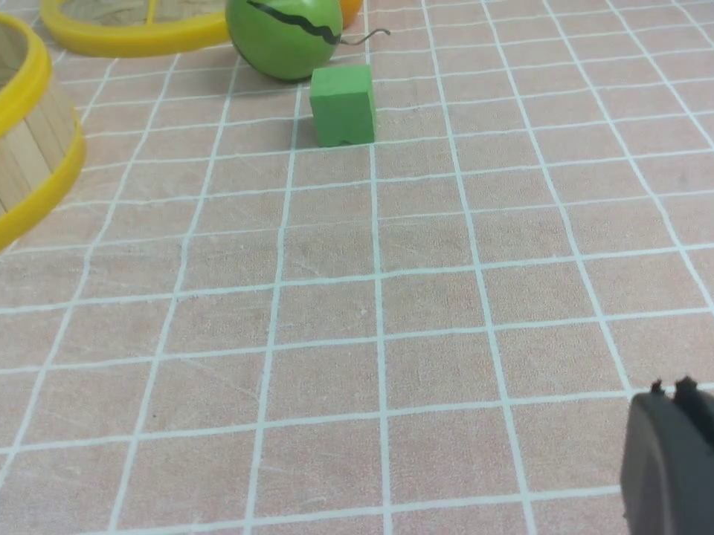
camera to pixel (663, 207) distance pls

32.7 centimetres

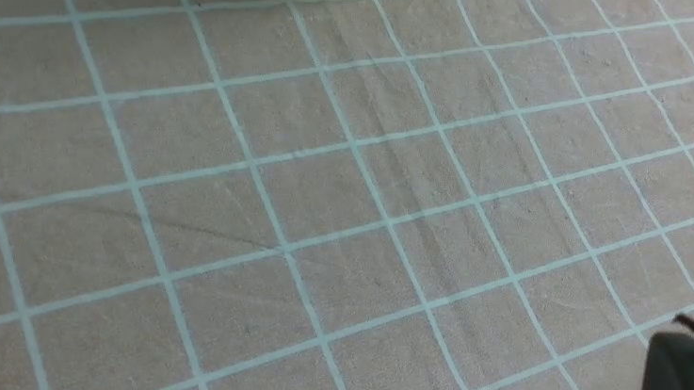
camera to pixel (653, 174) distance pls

45.2 centimetres

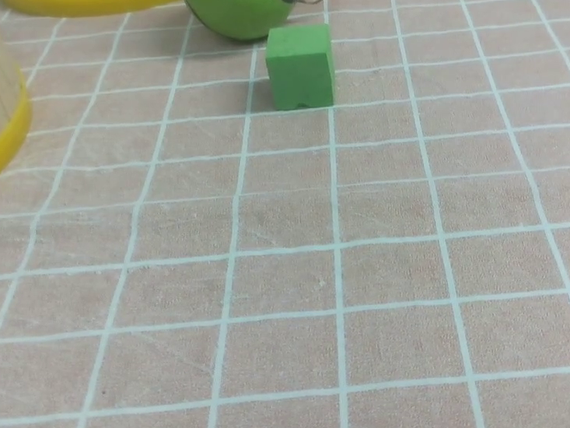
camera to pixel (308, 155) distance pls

37.1 centimetres

